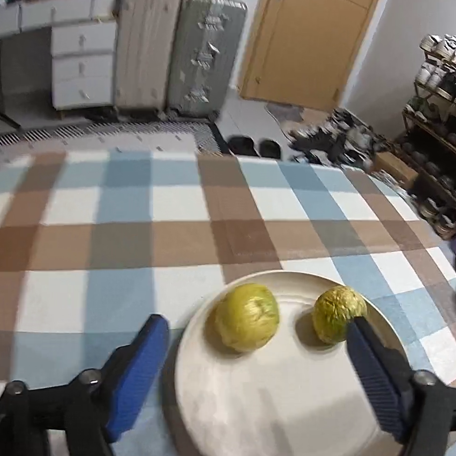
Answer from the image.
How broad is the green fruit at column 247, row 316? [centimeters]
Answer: 4.6
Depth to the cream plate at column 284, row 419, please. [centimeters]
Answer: 18.2
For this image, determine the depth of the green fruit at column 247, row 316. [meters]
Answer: 0.188
